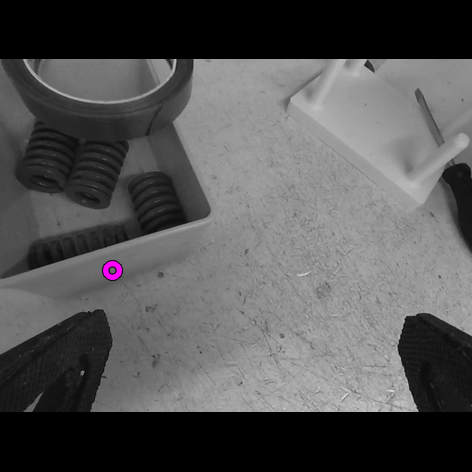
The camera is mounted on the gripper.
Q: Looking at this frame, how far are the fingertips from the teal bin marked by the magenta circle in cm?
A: 11.8
